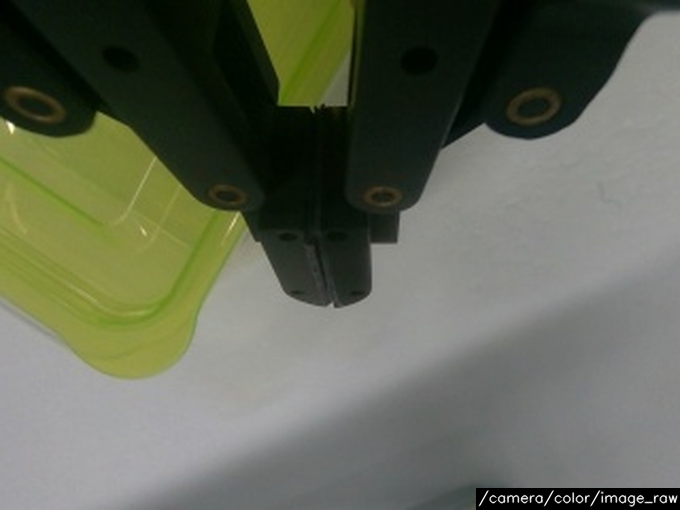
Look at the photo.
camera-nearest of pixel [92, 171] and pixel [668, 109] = Pixel [668, 109]
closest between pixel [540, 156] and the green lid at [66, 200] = Pixel [540, 156]
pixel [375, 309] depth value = 14 cm
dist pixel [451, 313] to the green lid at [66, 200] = 13 cm
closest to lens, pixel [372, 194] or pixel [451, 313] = Pixel [372, 194]
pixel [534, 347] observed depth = 14 cm
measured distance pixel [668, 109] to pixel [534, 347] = 8 cm
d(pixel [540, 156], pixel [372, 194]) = 7 cm
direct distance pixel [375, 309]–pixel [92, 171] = 10 cm
